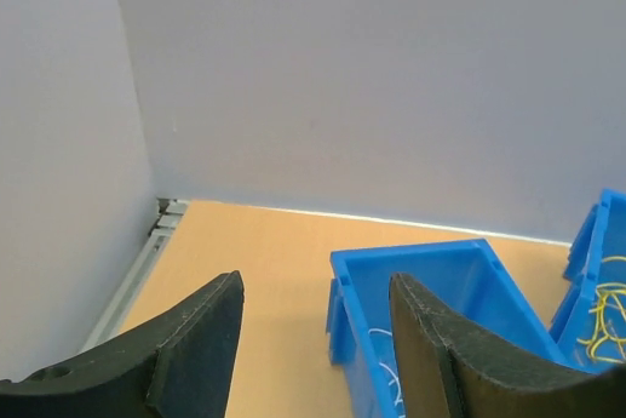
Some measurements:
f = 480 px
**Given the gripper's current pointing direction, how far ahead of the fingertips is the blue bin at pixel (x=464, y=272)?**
Looks like 170 millimetres.

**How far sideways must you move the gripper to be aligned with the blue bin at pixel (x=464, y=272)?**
It's 130 millimetres right.

